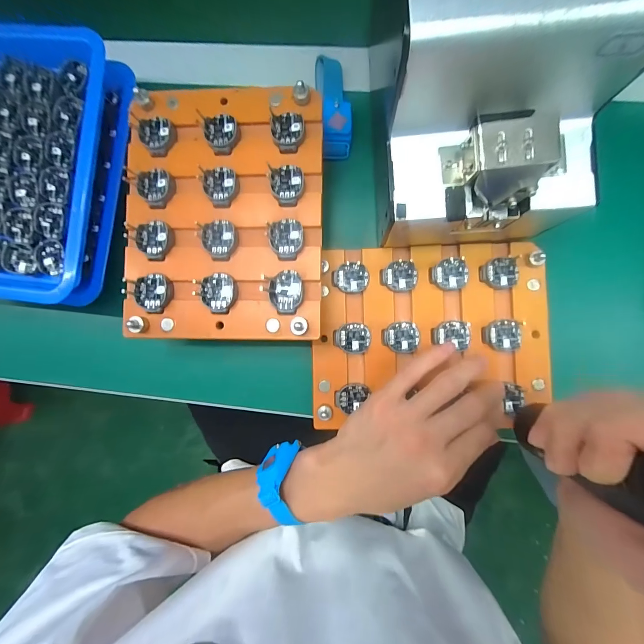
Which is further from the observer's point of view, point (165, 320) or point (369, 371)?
point (369, 371)

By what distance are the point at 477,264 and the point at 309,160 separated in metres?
0.155

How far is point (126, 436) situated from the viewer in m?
1.145

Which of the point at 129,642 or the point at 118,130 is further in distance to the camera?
the point at 118,130

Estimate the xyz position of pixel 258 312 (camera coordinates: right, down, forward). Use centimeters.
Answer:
(-4.6, -0.7, 23.1)

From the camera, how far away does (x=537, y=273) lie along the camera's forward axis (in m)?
0.251

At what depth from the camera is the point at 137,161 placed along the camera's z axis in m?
0.239

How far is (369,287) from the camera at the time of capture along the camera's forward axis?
262mm

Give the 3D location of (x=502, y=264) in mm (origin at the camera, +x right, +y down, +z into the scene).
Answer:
(143, -45, 252)

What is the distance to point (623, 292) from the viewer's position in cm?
29.3

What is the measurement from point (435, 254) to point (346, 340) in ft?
0.331

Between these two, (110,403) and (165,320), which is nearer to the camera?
(165,320)

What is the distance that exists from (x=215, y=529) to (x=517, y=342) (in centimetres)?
29.9

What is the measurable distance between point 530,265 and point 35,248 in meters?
0.395

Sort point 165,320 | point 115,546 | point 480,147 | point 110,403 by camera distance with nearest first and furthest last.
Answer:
point 480,147, point 165,320, point 115,546, point 110,403

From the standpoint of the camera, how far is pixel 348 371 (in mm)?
262

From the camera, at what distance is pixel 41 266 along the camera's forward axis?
0.254 metres

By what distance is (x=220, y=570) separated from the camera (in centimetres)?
24.0

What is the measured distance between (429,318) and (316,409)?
0.118 metres

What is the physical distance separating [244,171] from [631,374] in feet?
1.246

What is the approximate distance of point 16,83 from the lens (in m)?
0.262

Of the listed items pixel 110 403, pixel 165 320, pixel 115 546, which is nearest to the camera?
pixel 165 320

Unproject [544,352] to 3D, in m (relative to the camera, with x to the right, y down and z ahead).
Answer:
(0.176, 0.024, 0.250)
